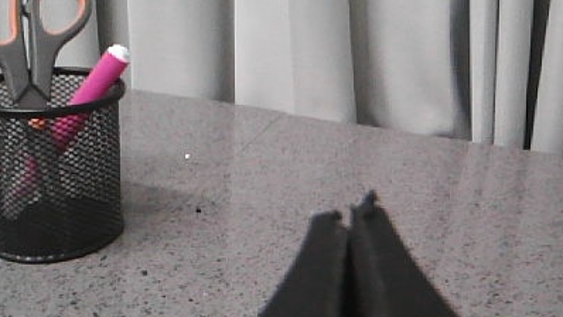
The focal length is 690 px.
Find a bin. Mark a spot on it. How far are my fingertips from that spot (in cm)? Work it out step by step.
Where the fingertips would meet: at (356, 261), depth ~ 11.7 cm
Bin: at (47, 164), depth ~ 41.3 cm
Forward = object depth - fingertip depth = 41.3 - 11.7 = 29.6 cm
Right of the fingertips ~ -18.1 cm
Down from the fingertips ~ 2.2 cm
Distance = sqrt(forward**2 + right**2 + down**2) = sqrt(29.6**2 + (-18.1)**2 + 2.2**2) = 34.8 cm
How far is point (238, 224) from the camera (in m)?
0.48
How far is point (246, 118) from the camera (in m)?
0.68
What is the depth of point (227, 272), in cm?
41.9
